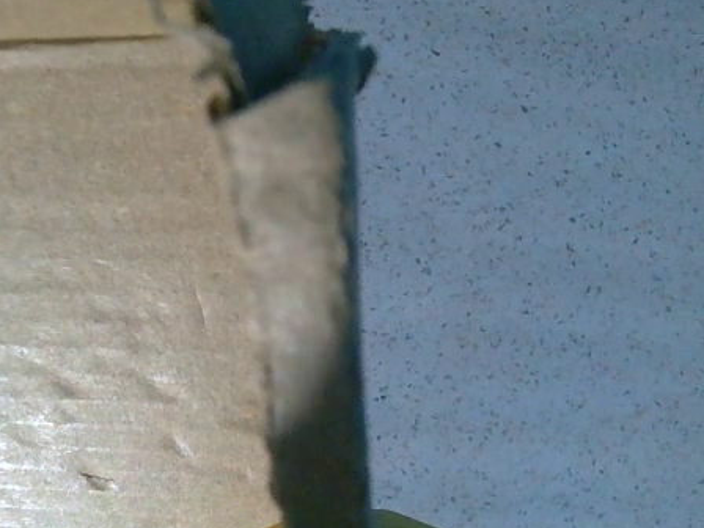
**How far does the camera sit from the spot at (x=365, y=35) in inches?**
Approx. 13.1in.

**Give me the depth of the spot at (x=662, y=294). (in inches)**
Approx. 13.9in.

**Please determine how far apart the spot at (x=379, y=354) and the spot at (x=464, y=442) are. (in inches)**
Approx. 2.6in.

**I want to know how far the spot at (x=379, y=354) is from the camera. (in inches)**
Approx. 12.3in.

**What's the range from the camera to the spot at (x=428, y=43) in inches?**
Approx. 13.4in.

**Give me the depth of the spot at (x=384, y=286). (in inches)**
Approx. 12.5in.

**how far apart the spot at (x=662, y=294) and the spot at (x=365, y=35)
(in inches)**
Approx. 8.7in.

